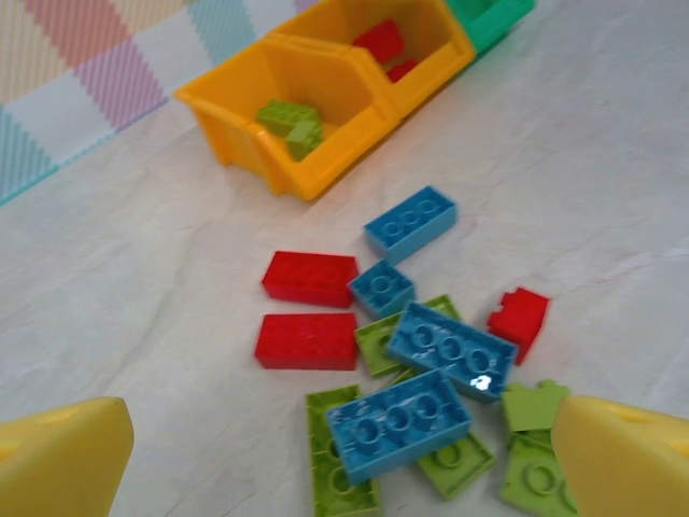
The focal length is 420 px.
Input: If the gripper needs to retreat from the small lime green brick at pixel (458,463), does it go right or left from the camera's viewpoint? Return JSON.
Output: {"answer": "left"}
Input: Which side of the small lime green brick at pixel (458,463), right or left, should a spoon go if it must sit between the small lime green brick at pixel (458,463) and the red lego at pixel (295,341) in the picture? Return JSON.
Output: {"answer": "left"}
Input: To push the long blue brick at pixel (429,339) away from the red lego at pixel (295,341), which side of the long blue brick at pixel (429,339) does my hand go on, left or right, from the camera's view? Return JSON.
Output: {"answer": "left"}
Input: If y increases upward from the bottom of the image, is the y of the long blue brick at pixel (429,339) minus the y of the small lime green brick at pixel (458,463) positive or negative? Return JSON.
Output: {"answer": "positive"}
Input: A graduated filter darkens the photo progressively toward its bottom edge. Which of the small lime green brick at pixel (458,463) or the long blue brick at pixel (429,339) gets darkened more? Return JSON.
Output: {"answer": "the small lime green brick"}
